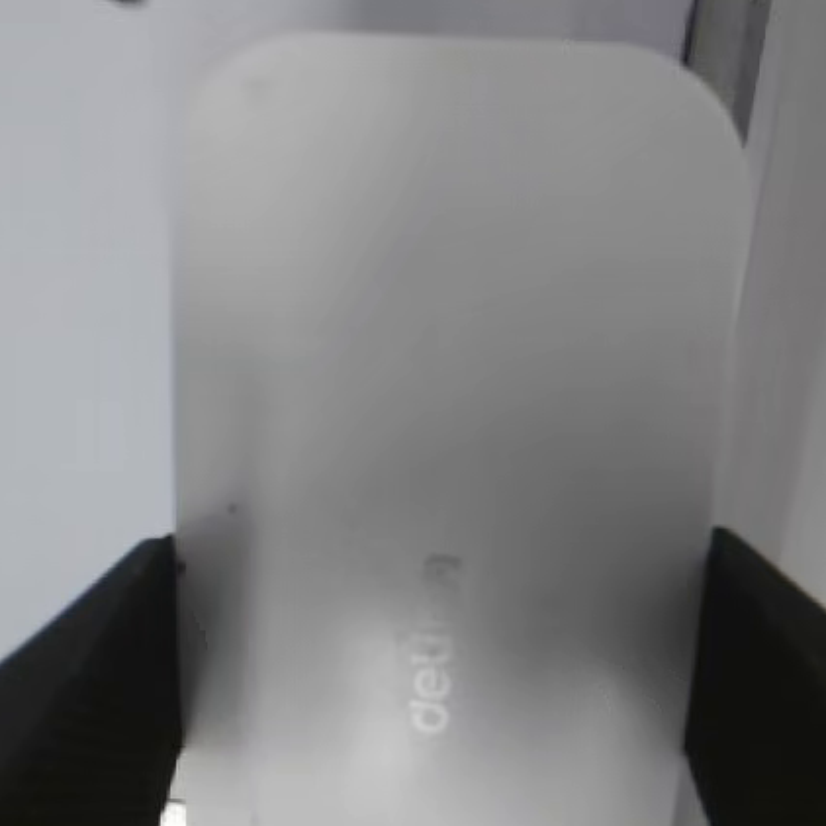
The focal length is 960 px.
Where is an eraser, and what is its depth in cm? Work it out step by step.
Pixel: (449, 353)
Edge pixels: (177, 465), (714, 470)
Span in the image = √((714 - 177)² + (470 - 465)²) = 537 px
Real span ≈ 6.2 cm
Distance from the camera = focal length · real span / span in the image = 960 · 6.2 / 537 = 11.1 cm
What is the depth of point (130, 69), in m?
0.20
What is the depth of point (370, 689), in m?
0.12
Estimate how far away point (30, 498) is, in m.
0.23
